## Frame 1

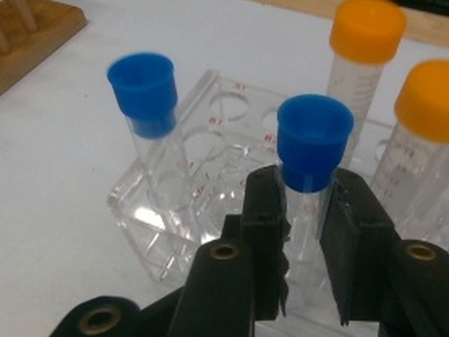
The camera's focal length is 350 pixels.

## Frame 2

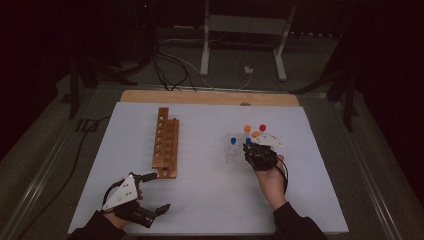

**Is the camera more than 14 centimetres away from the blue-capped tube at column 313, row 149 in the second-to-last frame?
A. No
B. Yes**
A

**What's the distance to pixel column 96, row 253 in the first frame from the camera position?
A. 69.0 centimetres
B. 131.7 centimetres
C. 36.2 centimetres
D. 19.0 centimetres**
D

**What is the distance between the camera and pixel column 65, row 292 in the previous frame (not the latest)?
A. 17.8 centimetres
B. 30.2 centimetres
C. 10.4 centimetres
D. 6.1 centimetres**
A

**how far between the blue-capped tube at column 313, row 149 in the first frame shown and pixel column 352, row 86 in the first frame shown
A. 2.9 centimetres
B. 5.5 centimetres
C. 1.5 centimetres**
B

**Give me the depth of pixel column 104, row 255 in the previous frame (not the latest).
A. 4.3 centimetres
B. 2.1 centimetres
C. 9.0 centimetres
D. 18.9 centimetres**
D

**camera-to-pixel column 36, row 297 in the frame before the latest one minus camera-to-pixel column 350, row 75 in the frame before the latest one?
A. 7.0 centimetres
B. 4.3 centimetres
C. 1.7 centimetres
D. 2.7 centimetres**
A

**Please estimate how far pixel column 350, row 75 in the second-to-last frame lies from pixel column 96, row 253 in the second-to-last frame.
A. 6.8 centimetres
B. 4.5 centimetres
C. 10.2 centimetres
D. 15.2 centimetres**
D

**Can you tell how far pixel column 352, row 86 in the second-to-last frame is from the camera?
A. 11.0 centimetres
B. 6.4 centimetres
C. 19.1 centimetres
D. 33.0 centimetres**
A

